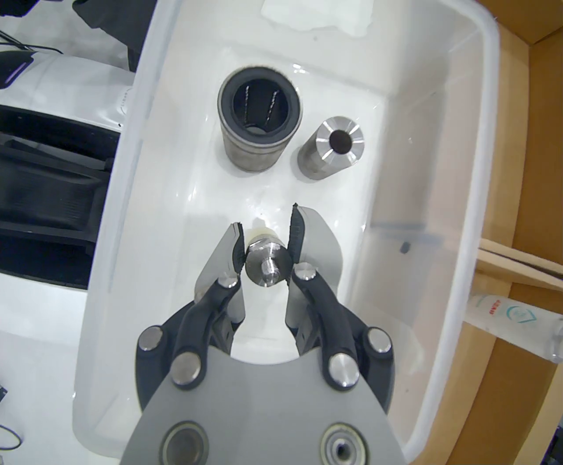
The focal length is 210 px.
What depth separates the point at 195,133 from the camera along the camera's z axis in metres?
0.18

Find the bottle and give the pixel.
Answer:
[509, 317]

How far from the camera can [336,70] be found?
0.19 metres

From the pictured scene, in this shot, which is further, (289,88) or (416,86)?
(416,86)

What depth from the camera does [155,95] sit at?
94mm

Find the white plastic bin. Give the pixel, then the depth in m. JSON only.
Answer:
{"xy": [479, 176], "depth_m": 0.118}

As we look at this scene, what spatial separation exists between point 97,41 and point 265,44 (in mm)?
893

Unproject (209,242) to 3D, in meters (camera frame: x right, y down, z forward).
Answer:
(-0.060, 0.017, 0.192)

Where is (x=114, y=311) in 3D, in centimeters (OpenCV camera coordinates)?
(-7.7, 4.3, 9.9)

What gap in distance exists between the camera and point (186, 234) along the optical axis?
0.619ft

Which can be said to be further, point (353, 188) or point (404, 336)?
point (353, 188)

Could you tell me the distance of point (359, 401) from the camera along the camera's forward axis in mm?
51

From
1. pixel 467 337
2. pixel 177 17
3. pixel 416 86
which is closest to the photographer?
pixel 177 17

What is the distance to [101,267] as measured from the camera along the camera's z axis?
8.8cm

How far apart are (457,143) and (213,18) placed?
0.690ft

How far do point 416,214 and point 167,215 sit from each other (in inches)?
7.93

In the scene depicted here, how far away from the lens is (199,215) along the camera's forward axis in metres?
0.19

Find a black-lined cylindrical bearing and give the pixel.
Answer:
[259, 127]

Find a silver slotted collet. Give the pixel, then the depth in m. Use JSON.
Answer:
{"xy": [330, 147], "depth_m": 0.153}

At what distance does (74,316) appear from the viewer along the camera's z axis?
39.6 centimetres

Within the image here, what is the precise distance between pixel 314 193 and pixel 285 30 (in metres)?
0.14
